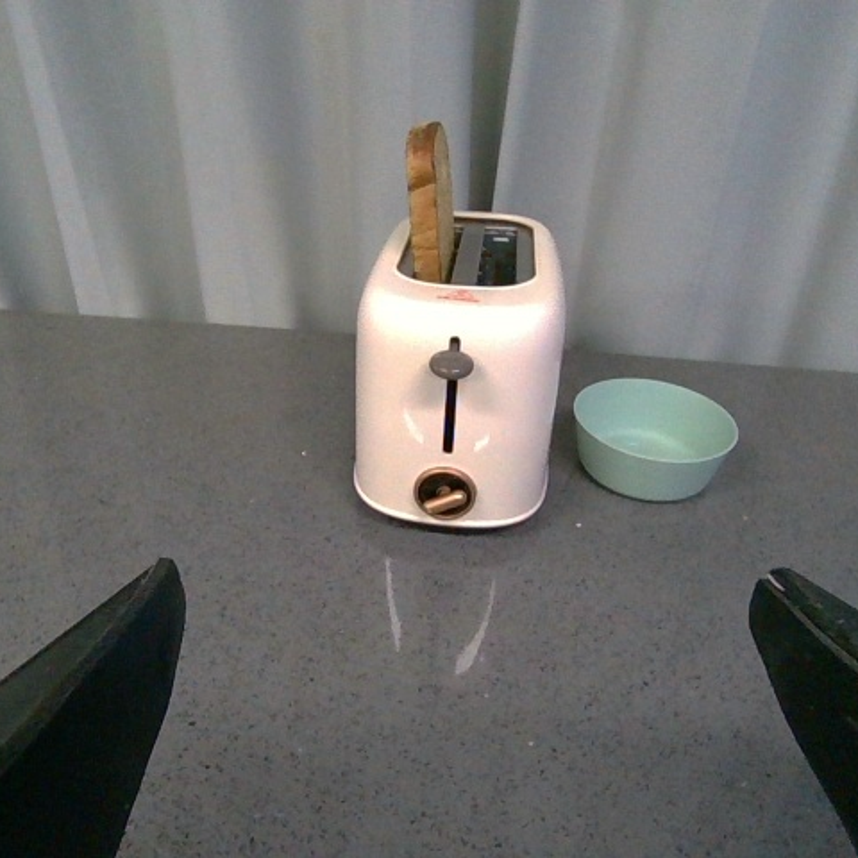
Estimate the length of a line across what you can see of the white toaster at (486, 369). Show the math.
True span: about 12.2 cm
Opposite edges: (356, 368), (558, 371)
Span in the image = sqrt((558 - 356)^2 + (371 - 368)^2) = 202 px
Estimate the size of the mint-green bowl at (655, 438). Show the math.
True span: about 11.4 cm
Opposite edges: (578, 439), (735, 439)
Span in the image = 735 - 578 = 157 px
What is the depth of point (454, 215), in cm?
57.3
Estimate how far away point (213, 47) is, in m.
0.622
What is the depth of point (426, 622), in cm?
41.6
